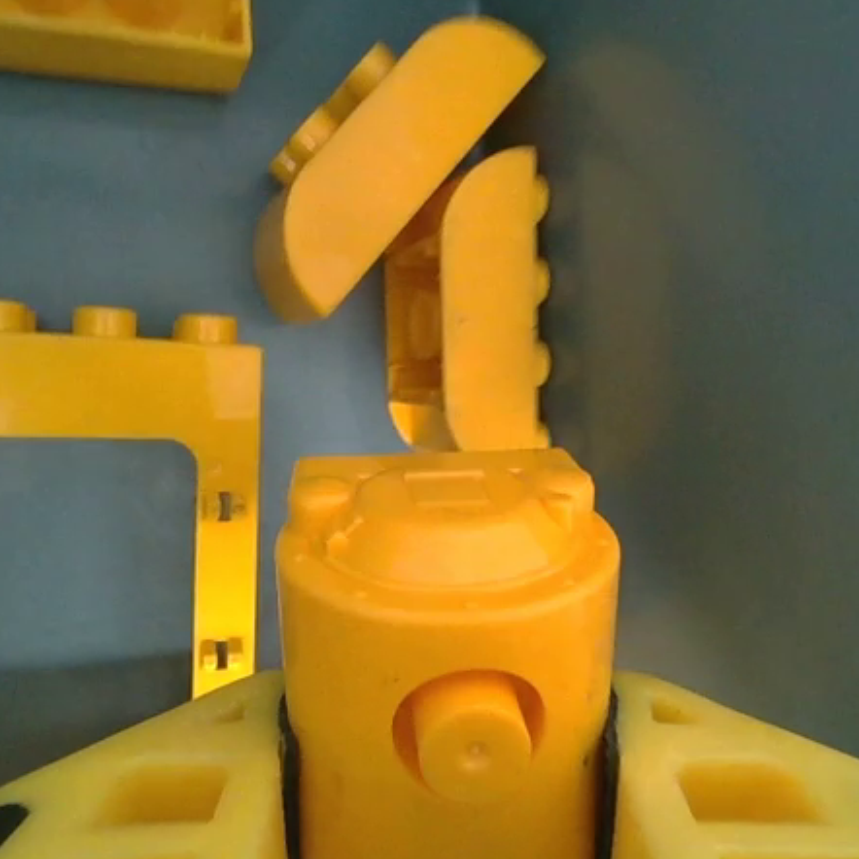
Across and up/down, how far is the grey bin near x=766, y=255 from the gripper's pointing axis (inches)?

It's 1.7 in right and 1.9 in up in the gripper's frame.

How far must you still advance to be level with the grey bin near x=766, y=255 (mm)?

About 32 mm along the axis.

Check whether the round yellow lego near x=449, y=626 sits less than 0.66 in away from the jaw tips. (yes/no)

No.

